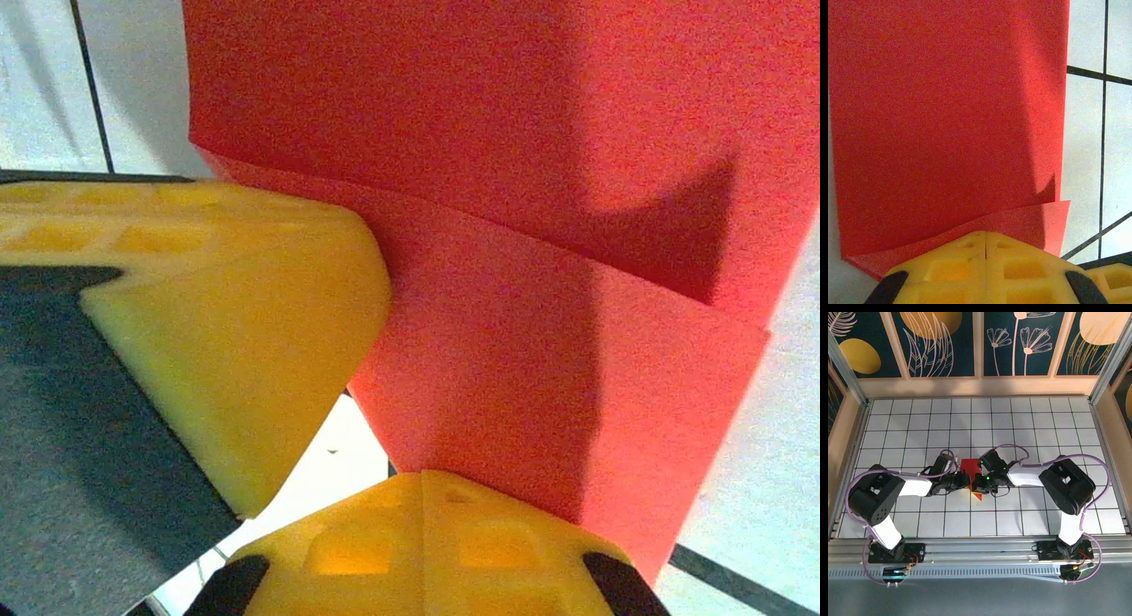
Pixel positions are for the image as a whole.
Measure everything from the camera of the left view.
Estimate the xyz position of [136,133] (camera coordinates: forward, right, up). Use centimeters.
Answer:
(11.9, -6.5, 4.3)

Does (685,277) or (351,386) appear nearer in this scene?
(685,277)

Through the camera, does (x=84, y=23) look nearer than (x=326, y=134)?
No

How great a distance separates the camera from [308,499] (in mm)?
124

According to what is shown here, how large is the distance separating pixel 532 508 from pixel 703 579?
0.075 feet

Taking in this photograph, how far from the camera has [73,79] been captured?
13.0 cm

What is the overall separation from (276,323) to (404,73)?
0.037m

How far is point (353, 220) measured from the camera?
7.4cm

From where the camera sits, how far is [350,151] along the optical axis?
0.077m

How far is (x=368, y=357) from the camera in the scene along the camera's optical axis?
0.290 ft

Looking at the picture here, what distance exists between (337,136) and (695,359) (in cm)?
5.8

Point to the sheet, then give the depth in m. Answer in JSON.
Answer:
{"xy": [512, 192], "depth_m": 0.063}

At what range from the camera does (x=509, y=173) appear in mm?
63

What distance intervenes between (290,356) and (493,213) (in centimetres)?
3.2

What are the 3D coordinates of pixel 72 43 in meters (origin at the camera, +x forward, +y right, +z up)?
(0.125, -0.084, 0.067)

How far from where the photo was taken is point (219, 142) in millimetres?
95

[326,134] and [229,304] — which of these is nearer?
[229,304]

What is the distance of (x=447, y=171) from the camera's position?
68 millimetres
